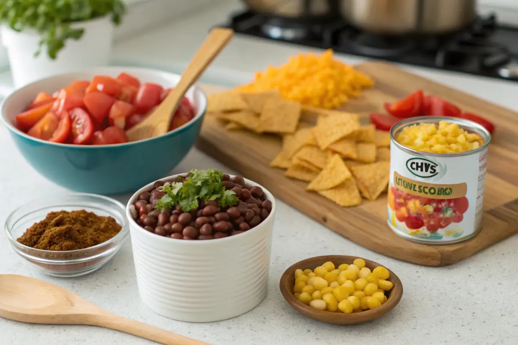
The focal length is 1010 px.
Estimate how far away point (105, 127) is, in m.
0.934
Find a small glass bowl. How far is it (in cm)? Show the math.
Location: (67, 257)
Opposite edges: (6, 234), (128, 232)
Size in pixels = √((128 − 6)² + (234 − 232)²) = 122 px
Physical size ≈ 10.1 cm
Distance = focal length × physical size ÷ size in pixels = 1010 × 10.1 ÷ 122 = 83.6 cm
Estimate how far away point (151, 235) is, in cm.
75.3
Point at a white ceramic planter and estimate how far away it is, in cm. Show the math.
Location: (202, 270)
Opposite edges: (135, 270), (269, 269)
Size in pixels = √((269 − 135)² + (270 − 269)²) = 134 px
Physical size ≈ 10.2 cm
Distance = focal length × physical size ÷ size in pixels = 1010 × 10.2 ÷ 134 = 76.9 cm
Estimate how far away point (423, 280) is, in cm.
82.5
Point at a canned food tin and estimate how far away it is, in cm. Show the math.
Location: (437, 187)
Opposite edges: (427, 243), (449, 117)
Size in pixels = √((449 − 427)² + (243 − 117)²) = 128 px
Physical size ≈ 10.4 cm
Distance = focal length × physical size ÷ size in pixels = 1010 × 10.4 ÷ 128 = 82.1 cm
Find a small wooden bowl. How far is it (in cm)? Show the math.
Location: (337, 315)
Opposite edges: (279, 284), (399, 301)
Size in pixels = √((399 − 279)² + (301 − 284)²) = 121 px
Physical size ≈ 9.2 cm
Distance = focal length × physical size ÷ size in pixels = 1010 × 9.2 ÷ 121 = 76.8 cm
